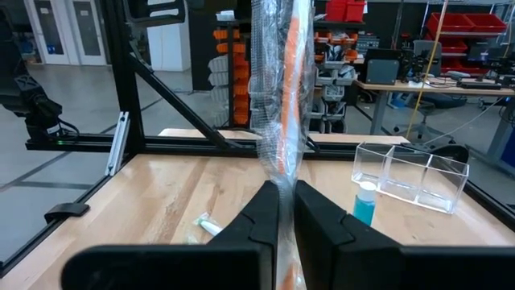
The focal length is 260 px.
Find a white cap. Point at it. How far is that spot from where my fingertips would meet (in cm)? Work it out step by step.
Where the fingertips would meet: at (284, 190), depth ~ 10.9 cm
White cap: at (367, 186), depth ~ 36.2 cm
Forward = object depth - fingertip depth = 36.2 - 10.9 = 25.3 cm
Right of the fingertips ~ 14.1 cm
Down from the fingertips ~ 3.8 cm
Distance = sqrt(forward**2 + right**2 + down**2) = sqrt(25.3**2 + 14.1**2 + 3.8**2) = 29.2 cm
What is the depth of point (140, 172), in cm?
55.5
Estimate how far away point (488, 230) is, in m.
0.413
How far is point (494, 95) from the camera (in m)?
2.055
